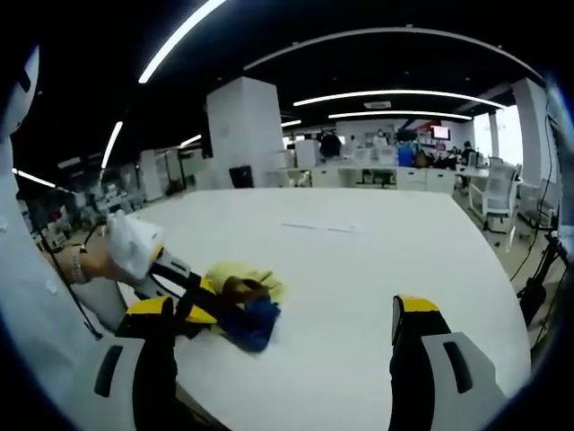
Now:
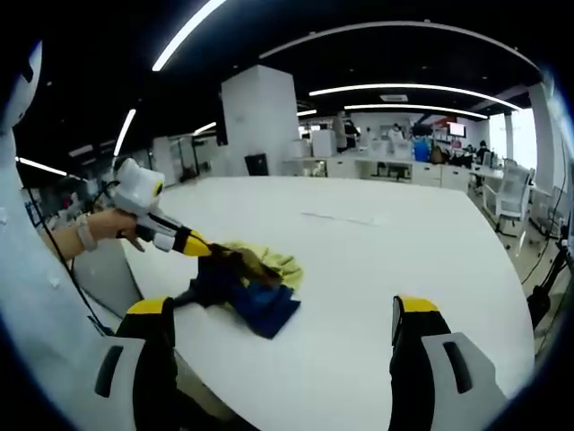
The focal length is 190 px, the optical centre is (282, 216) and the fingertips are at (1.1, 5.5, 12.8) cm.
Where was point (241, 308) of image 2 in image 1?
[226, 324]
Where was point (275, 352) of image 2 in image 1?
[265, 365]
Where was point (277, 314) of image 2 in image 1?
[263, 328]
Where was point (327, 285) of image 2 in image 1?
[310, 297]
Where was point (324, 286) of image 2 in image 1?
[307, 299]
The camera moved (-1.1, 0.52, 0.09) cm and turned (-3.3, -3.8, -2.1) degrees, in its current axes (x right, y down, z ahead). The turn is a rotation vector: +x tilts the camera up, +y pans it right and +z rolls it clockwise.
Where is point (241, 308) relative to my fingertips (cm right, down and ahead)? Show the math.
Match in image 1: (226, 324)
Lens distortion: too large to triangulate
Estimated depth ≈ 26.0 cm
Right of the camera ≈ -6.3 cm
Down from the camera ≈ 13.9 cm
Offset = (right, down, depth) - fingertips = (-6.3, 13.9, 26.0) - (1.1, 5.5, 12.8) = (-7.4, 8.4, 13.2) cm
Between the fingers? no
